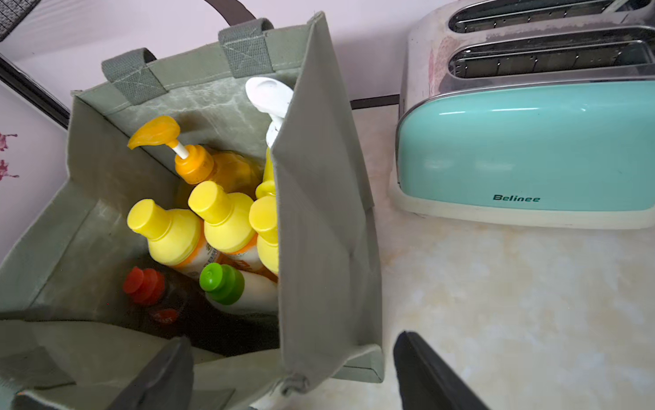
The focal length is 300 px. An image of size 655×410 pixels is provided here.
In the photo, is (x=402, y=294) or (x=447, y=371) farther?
(x=402, y=294)

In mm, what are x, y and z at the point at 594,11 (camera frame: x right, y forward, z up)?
(249, 300, 170)

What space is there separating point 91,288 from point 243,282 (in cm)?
13.1

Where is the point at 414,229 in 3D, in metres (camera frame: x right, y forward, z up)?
(0.118, 0.439, -0.030)

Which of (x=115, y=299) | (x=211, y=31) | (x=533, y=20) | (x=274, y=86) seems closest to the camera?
(x=274, y=86)

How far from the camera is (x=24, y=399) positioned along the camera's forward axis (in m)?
0.15

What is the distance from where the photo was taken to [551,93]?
0.846 ft

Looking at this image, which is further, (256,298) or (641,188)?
(641,188)

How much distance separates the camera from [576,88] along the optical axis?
25.3cm

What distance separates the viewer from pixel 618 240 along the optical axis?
381mm

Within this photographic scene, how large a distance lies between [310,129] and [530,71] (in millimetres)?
231

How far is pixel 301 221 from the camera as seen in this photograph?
6.93 inches

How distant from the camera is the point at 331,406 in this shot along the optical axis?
14.58 inches

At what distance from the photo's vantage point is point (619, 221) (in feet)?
1.19

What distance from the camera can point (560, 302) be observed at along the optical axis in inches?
14.46

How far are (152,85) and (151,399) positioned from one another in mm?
262

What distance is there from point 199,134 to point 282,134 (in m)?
0.18

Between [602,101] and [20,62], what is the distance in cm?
99.6

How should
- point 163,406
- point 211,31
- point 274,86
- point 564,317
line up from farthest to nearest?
point 211,31, point 564,317, point 274,86, point 163,406

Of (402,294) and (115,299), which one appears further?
(402,294)

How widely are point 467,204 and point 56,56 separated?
32.62 inches

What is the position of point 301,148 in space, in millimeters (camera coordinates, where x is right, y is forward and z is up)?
(-17, 180, 33)

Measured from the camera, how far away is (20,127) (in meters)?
0.64
